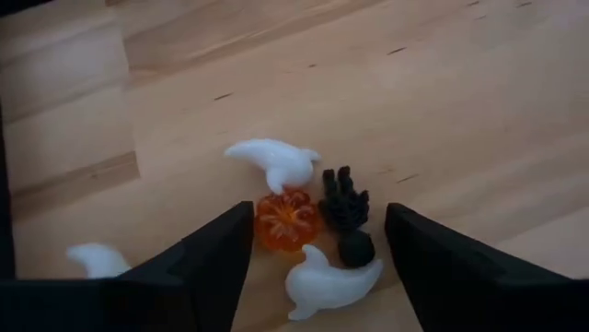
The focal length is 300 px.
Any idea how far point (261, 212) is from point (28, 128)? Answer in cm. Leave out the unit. 10
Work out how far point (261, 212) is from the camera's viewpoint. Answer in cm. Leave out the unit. 10
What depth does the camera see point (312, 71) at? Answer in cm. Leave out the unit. 12
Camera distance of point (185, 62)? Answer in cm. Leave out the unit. 12
